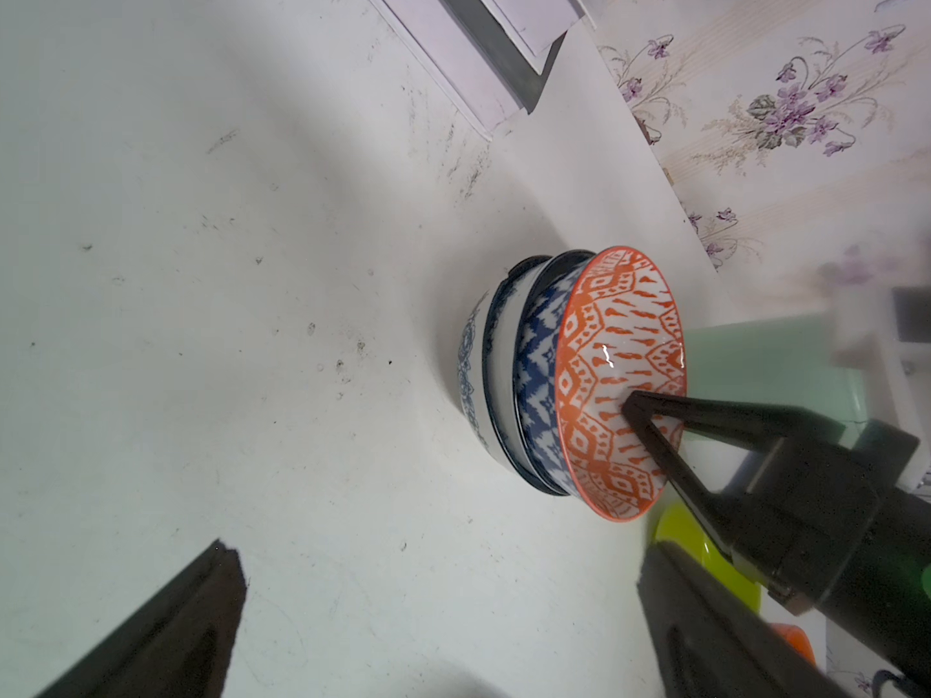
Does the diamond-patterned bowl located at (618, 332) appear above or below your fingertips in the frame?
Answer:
above
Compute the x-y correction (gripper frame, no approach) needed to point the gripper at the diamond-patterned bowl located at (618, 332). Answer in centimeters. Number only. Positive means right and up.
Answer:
9.7, -3.0
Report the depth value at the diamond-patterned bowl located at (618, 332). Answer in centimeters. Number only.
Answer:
24.6
